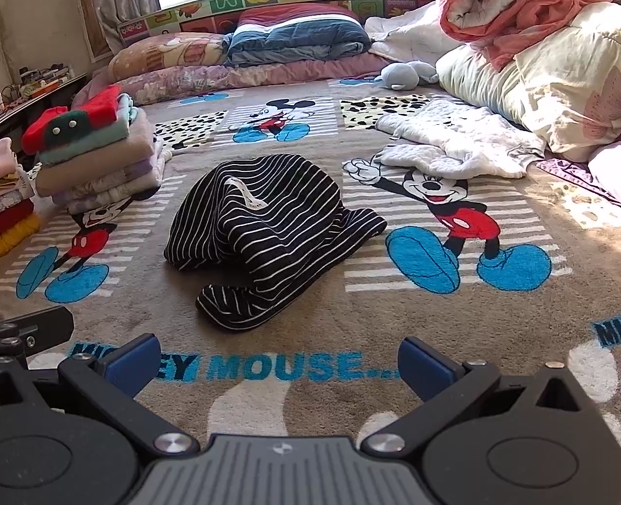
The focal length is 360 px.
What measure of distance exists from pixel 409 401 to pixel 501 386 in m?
0.233

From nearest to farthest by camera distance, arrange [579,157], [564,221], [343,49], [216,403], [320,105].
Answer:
[216,403]
[564,221]
[579,157]
[320,105]
[343,49]

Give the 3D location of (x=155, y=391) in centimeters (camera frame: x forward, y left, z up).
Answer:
(31.4, 15.0, -13.7)

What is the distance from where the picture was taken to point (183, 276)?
0.440 meters

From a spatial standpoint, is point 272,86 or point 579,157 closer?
point 579,157

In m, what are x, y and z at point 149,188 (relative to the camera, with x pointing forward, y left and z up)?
(0.649, 0.311, 0.126)

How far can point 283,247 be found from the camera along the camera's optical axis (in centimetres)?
37.4

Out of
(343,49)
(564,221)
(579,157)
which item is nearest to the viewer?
(564,221)

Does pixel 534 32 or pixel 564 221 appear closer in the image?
pixel 564 221

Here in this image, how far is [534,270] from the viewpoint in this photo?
1.263 feet

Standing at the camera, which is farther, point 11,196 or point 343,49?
point 343,49

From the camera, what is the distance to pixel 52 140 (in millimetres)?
500

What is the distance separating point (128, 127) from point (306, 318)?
0.474 metres

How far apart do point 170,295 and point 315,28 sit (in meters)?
1.236

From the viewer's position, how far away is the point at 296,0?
4.748 feet

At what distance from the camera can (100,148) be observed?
1.842 feet

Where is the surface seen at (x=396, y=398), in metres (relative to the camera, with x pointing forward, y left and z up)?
(0.293, -0.077, -0.127)

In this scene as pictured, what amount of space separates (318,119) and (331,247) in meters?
0.545

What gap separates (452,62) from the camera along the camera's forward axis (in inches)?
35.85

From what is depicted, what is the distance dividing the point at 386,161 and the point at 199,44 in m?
1.168

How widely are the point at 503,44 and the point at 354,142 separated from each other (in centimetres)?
48.5

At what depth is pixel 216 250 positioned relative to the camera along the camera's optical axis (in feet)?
1.285

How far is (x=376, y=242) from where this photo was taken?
461 mm
